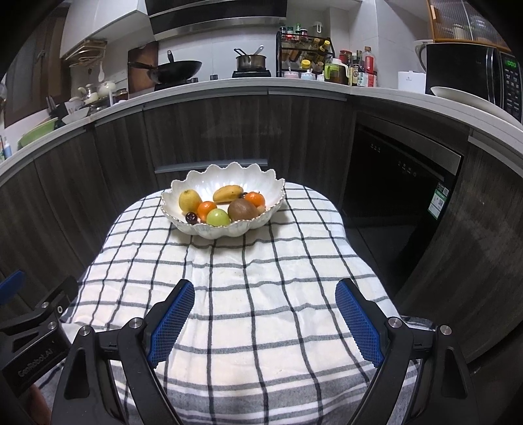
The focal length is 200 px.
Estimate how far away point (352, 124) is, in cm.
79.4
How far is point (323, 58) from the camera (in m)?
0.905
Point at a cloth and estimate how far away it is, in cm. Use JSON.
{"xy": [265, 348], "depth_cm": 22.6}
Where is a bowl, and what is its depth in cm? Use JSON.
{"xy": [215, 177], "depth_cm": 54.5}
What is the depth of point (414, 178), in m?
0.450
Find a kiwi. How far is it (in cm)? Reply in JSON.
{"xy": [240, 208], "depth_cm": 39.9}
